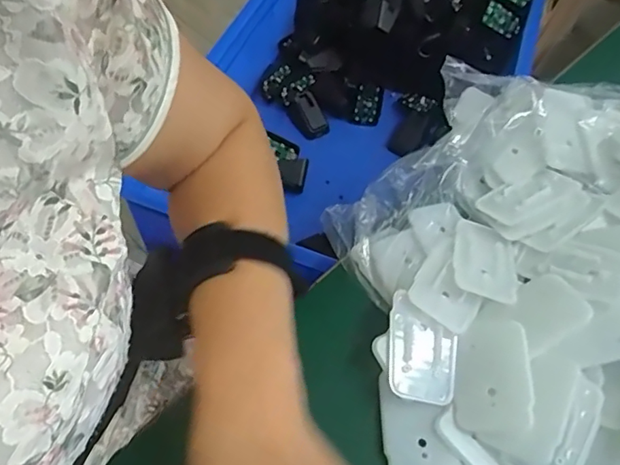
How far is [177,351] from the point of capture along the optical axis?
305 millimetres

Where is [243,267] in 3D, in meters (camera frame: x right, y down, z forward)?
(-0.036, 0.019, 0.280)

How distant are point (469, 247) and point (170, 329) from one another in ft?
0.699

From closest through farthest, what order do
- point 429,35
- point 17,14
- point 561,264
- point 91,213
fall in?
1. point 17,14
2. point 91,213
3. point 561,264
4. point 429,35

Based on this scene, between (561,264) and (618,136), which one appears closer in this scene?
(561,264)

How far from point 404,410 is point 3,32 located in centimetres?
28.4

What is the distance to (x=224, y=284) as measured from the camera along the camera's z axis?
275mm

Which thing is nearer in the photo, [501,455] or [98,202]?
[98,202]

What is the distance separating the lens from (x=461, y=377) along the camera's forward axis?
328 millimetres

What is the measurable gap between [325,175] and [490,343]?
45.9 cm

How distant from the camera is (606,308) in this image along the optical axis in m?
0.338

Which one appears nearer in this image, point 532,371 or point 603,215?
point 532,371

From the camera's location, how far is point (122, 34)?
0.671ft

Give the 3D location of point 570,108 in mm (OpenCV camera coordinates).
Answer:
(195, -93, 401)

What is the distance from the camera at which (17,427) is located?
0.175 m

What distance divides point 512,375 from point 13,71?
0.300m

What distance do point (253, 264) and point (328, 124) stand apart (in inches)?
21.30

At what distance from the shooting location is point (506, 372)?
0.321m

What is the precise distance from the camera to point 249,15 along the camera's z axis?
84.8 cm

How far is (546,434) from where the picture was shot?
301 mm

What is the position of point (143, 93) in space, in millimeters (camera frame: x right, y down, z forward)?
(-73, -61, 227)

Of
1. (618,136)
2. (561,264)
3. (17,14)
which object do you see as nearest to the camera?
(17,14)

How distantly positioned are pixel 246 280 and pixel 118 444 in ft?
0.434
